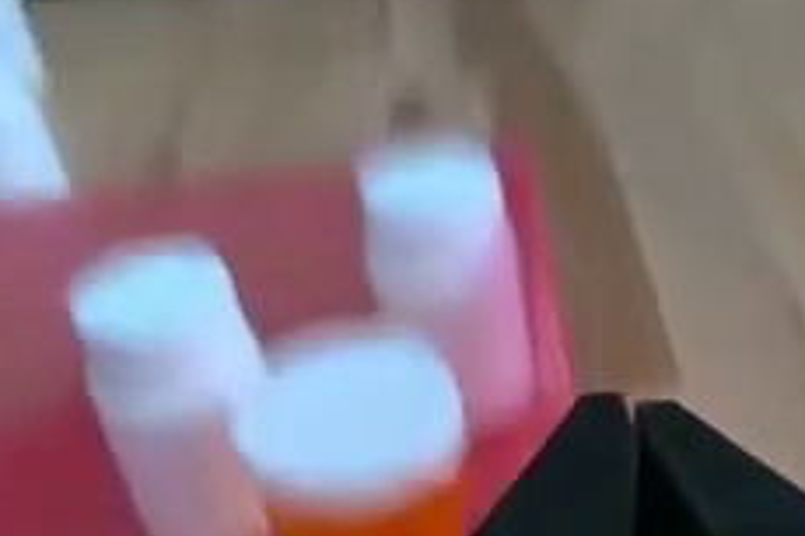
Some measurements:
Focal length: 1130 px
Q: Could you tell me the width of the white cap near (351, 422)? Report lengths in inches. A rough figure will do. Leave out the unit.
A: 2
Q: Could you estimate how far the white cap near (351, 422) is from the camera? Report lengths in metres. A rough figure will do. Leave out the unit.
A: 0.22
